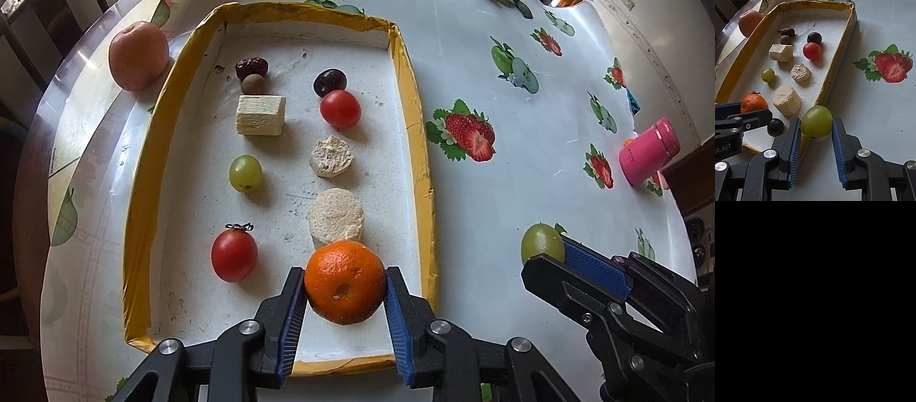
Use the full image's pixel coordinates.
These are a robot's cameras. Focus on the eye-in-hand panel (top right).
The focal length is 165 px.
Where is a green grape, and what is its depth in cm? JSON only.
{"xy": [817, 122], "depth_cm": 11.4}
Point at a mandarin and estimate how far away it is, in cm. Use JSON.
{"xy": [754, 102], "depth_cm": 17.5}
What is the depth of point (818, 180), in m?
0.18
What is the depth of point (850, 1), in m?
0.33
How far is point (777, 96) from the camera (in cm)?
23.3
